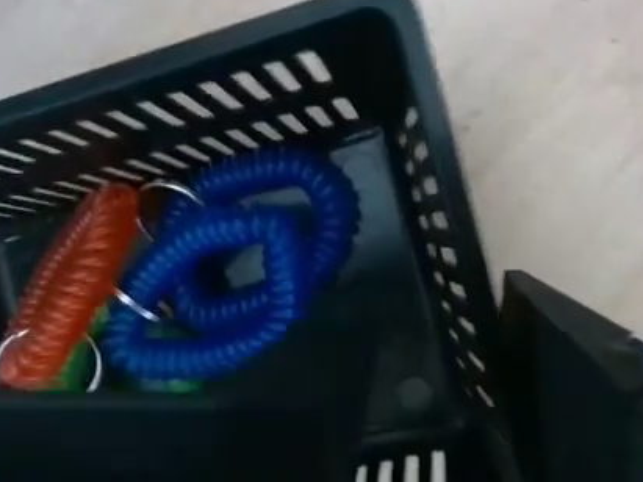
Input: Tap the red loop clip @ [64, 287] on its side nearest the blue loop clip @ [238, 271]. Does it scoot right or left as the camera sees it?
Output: left
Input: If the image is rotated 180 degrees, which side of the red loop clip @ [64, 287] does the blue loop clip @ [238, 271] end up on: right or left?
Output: left
